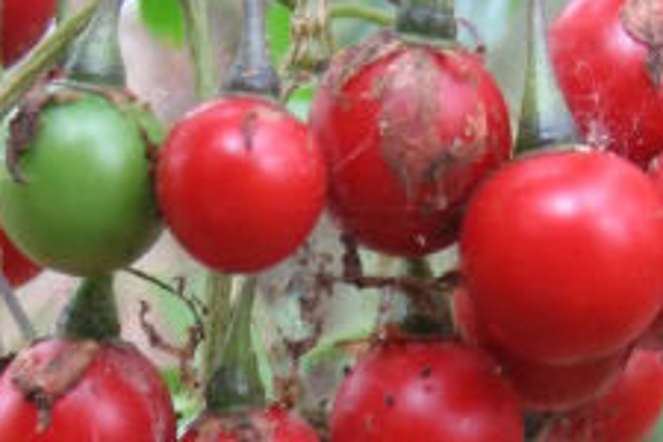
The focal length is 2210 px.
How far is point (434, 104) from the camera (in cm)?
11.2
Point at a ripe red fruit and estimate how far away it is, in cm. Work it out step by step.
Position in the image: (408, 139)
Opposite edges: (390, 251), (419, 45)
Span in the image = √((419 − 390)² + (251 − 45)²) = 208 px
True span ≈ 1.1 cm
Distance = focal length × true span / span in the image = 2210 × 1.1 / 208 = 11.7 cm
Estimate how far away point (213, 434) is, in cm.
11.7
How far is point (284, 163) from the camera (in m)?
0.111
